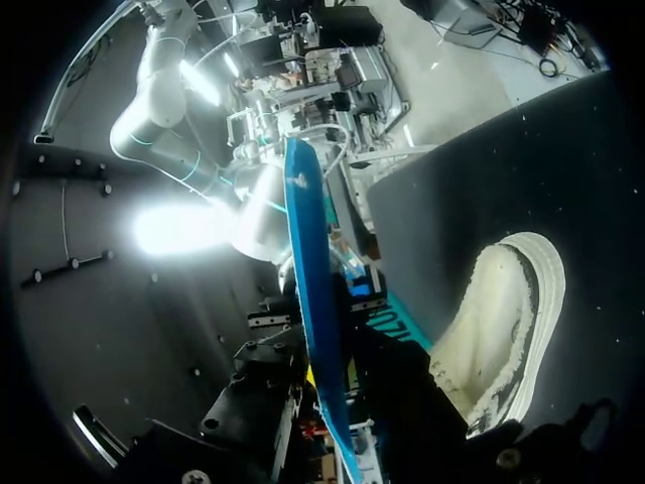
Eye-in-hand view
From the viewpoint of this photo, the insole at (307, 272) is 69 millimetres away.
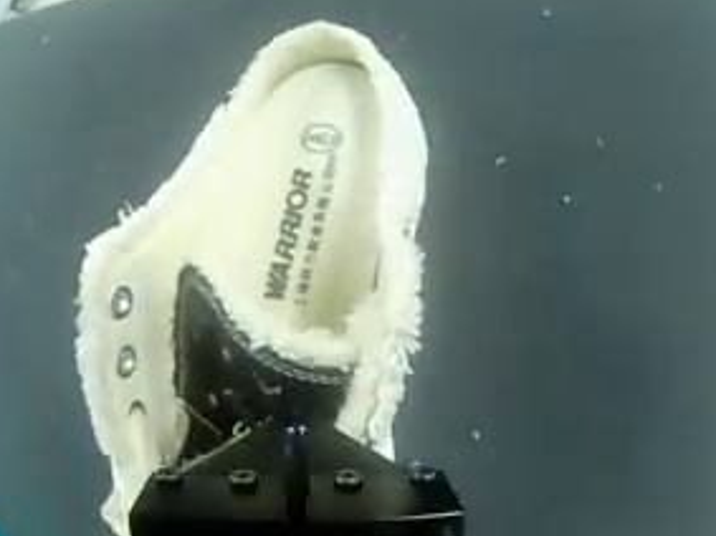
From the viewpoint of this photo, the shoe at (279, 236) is 150 millimetres away.
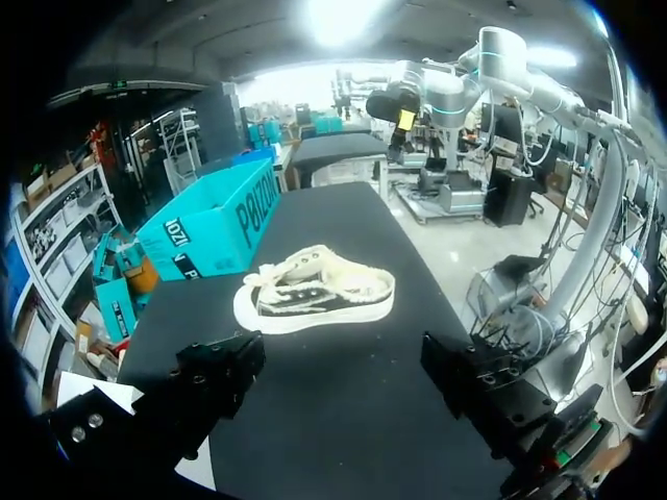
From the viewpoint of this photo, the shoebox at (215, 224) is 367 millimetres away.
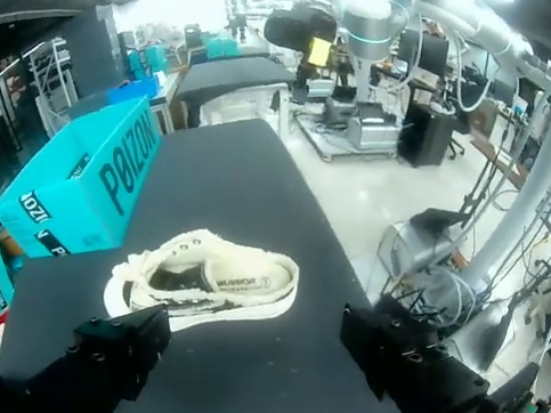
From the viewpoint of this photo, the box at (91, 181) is 286 millimetres away.
